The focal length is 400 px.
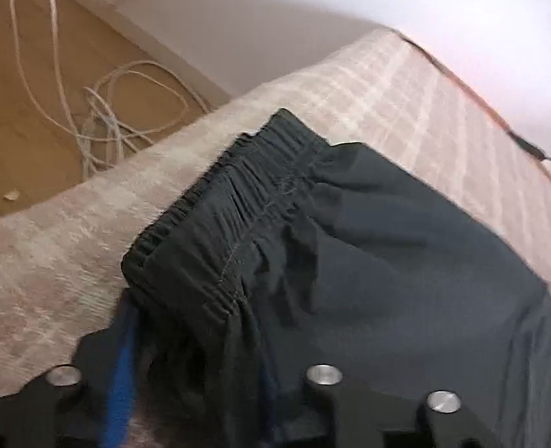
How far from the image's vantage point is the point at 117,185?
0.148 meters

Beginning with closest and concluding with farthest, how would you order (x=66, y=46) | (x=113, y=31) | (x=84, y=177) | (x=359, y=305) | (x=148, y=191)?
(x=359, y=305), (x=148, y=191), (x=84, y=177), (x=66, y=46), (x=113, y=31)

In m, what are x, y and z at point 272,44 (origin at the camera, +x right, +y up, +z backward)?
(0.003, 0.312, -0.656)

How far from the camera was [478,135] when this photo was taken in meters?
0.396

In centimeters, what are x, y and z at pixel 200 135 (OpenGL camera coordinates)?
(-3.6, 4.3, -18.8)

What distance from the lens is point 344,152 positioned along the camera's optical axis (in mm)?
164

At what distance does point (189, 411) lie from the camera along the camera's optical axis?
0.103 m

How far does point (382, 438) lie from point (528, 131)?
25.35 inches

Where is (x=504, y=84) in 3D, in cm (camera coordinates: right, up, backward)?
(36.6, 20.2, -52.6)

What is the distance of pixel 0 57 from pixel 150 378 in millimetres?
722

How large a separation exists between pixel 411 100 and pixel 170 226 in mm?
300

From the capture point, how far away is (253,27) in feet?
2.141

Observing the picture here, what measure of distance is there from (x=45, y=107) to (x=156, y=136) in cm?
19.4

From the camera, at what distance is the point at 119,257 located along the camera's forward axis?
0.125 metres

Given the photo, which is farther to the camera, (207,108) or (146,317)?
(207,108)

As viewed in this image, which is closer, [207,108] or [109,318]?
[109,318]

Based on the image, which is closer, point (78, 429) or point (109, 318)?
point (78, 429)

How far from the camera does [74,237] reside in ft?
0.400

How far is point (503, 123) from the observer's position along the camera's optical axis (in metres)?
0.521

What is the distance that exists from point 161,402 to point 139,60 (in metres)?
0.773

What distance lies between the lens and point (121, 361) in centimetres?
7.9

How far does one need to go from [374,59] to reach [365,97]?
10.1 cm

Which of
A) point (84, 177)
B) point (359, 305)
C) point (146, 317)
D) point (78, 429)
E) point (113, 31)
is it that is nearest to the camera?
point (78, 429)
